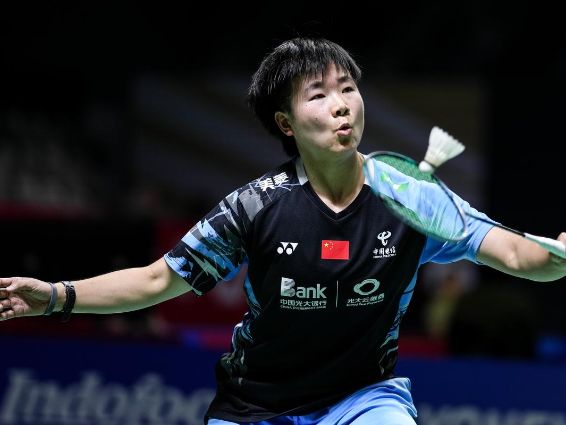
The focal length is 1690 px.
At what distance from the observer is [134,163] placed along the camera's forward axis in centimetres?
2101

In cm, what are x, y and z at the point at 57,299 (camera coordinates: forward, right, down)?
(530, -71, 27)

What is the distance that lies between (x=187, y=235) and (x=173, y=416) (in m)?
4.52

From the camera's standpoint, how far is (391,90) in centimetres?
1988

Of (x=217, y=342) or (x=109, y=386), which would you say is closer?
(x=109, y=386)

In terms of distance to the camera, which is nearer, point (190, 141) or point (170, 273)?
point (170, 273)

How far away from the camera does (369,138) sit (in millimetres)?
19462

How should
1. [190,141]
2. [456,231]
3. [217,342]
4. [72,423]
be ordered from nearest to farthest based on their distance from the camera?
[456,231]
[72,423]
[217,342]
[190,141]

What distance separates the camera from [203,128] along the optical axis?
20820mm

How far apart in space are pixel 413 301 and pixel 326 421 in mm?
10938

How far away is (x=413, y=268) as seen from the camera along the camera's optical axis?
5282 millimetres

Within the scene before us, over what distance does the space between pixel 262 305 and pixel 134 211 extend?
1372 cm

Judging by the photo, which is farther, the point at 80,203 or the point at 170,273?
the point at 80,203

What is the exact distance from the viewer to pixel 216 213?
5271 mm

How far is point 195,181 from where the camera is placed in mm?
20821

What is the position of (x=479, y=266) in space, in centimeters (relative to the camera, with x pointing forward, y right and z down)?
(1688, 197, 54)

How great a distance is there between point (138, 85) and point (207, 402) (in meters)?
11.5

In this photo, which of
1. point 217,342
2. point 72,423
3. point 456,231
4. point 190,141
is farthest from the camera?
point 190,141

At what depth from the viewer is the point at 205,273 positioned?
5.35 metres

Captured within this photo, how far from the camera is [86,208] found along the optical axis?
20877 millimetres

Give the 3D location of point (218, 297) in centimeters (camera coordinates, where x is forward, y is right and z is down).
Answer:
(1439, -55, 72)

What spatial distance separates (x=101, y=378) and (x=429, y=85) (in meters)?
10.8

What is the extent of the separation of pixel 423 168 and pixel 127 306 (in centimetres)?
113
